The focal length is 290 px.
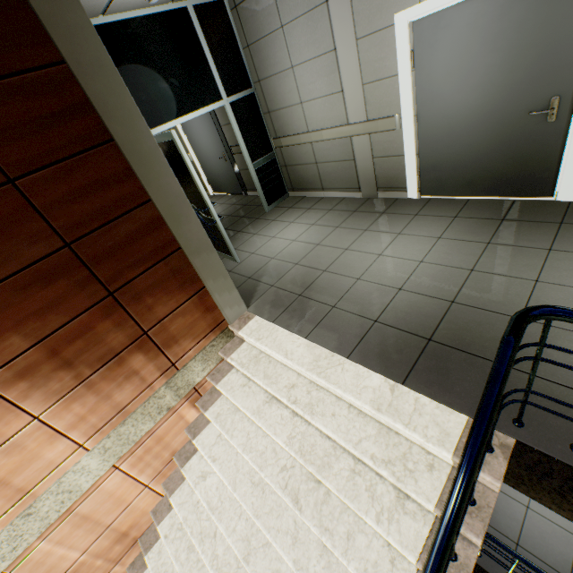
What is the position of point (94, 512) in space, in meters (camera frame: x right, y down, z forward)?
(-1.88, 2.21, 2.81)

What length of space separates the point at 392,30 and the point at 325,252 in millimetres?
2663

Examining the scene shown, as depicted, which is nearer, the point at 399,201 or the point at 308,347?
the point at 308,347

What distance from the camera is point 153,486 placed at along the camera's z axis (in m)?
3.21

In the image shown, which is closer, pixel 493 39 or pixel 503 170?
pixel 493 39

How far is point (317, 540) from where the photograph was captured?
218 centimetres

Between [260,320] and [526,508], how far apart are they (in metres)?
4.52

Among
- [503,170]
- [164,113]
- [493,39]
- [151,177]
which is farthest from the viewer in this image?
[164,113]

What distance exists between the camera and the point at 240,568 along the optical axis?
2477 mm

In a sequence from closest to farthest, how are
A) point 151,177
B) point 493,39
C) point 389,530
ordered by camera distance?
point 389,530
point 151,177
point 493,39

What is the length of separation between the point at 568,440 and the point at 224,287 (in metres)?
2.93

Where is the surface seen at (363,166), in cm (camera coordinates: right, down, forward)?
(124, -193, 462)

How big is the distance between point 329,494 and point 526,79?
14.0ft

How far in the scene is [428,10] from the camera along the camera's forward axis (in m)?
3.00

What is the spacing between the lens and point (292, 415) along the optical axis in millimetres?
2648

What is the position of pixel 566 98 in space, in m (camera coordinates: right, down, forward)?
(2.69, -1.80, 2.75)

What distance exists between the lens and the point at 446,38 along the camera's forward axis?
3.05 m

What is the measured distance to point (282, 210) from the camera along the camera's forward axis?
5.71 metres

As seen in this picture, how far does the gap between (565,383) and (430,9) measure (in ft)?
12.2

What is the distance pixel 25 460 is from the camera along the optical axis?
2.31 meters

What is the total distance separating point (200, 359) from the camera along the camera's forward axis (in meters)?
3.23

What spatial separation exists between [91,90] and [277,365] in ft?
8.90
